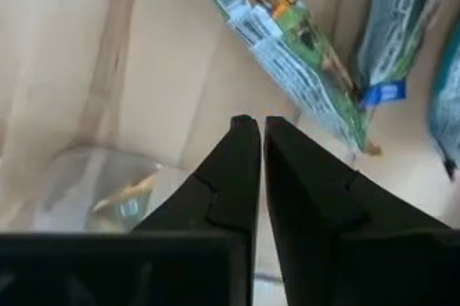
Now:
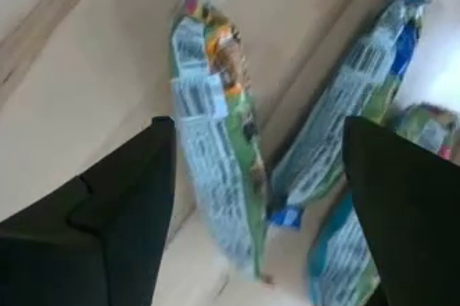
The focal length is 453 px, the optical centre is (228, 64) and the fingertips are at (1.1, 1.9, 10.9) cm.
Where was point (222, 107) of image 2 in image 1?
[275, 28]
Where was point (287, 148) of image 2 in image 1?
[367, 32]
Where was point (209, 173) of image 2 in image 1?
[293, 82]
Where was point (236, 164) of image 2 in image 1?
[309, 68]
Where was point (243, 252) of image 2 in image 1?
[346, 134]
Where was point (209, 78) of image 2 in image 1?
[254, 10]
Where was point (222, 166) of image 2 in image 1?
[300, 73]
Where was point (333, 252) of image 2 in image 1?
[446, 108]
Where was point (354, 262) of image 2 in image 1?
out of view
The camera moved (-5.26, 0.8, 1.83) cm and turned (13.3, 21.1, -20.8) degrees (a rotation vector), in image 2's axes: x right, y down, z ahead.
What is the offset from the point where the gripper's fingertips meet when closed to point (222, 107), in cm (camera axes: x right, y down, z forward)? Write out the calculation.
Same point in image 1: (275, 28)
Lens distortion: small
Without the rotation = (275, 28) rotated by (-13.3, -21.1, 20.8) degrees = (98, 122)
Shift in x = 98 - 222 = -124 px
Pixels from centre = 98 - 228 = -130 px
Depth = (focal length × move right - pixels from centre × move ahead) / shift = (453 × (-5.26) - (-130) × 1.83) / (-124) = (-2382.78 - (-237.9)) / (-124) = -2144.88 / (-124) = 17.3 cm
Right of the camera = (x - centre x) × depth / focal length = (222 - 228) × 17.3 / 453 = -0.2 cm
Down from the camera = (y - centre y) × depth / focal length = (107 - 64) × 17.3 / 453 = 1.6 cm
Offset = (right, down, depth) - fingertips = (-0.2, 1.6, 17.3) - (1.1, 1.9, 10.9) = (-1.3, -0.3, 6.4) cm
Is that point where the fingertips would close? no
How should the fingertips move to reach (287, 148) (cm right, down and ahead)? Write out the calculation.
Same point in image 1: (367, 32)
Lens distortion: small
Without the rotation = (367, 32) rotated by (-13.3, -21.1, 20.8) degrees = (183, 157)
Shift in x = 183 - 287 = -104 px
Pixels from centre = 183 - 228 = -45 px
Depth = (focal length × move right - pixels from centre × move ahead) / shift = (453 × (-5.26) - (-45) × 1.83) / (-104) = (-2382.78 - (-82.35)) / (-104) = -2300.43 / (-104) = 22.1 cm
Right of the camera = (x - centre x) × depth / focal length = (287 - 228) × 22.1 / 453 = 2.9 cm
Down from the camera = (y - centre y) × depth / focal length = (148 - 64) × 22.1 / 453 = 4.1 cm
Offset = (right, down, depth) - fingertips = (2.9, 4.1, 22.1) - (1.1, 1.9, 10.9) = (1.8, 2.2, 11.2) cm
Is that point where the fingertips would close? no
